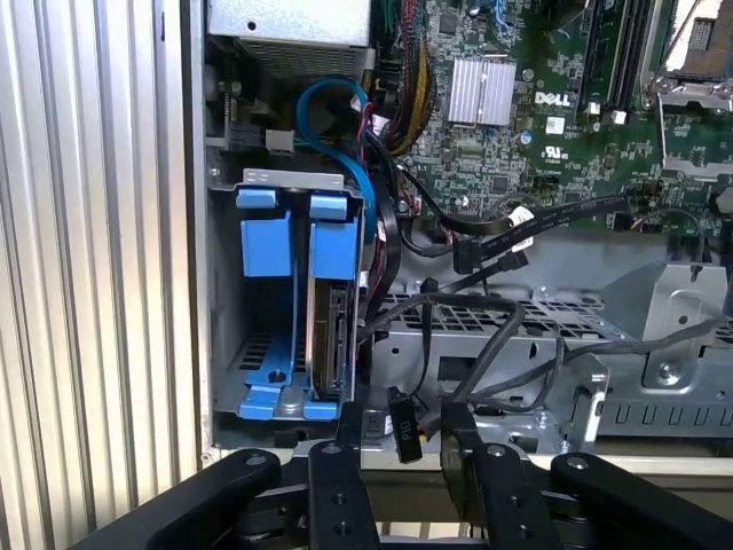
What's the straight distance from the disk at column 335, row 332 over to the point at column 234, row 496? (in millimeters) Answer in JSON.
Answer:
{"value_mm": 131}
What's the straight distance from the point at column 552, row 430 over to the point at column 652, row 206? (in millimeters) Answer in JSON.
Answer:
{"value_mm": 200}
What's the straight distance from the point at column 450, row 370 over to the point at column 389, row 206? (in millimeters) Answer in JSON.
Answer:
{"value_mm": 117}
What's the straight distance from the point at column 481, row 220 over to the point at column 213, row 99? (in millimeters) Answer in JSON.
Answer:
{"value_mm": 214}
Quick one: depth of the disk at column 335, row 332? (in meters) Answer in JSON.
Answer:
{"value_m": 0.225}
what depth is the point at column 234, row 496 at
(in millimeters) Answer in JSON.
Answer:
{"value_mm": 96}
